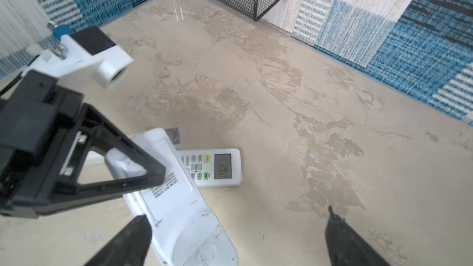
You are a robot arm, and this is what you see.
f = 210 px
> Forward distance along the gripper's pointing direction, fingertips to the white remote control at (214, 169)? Answer in cm. Digits only.
18.7
> Horizontal alignment with the white remote control at (214, 169) requires moving which way, left or right?
left
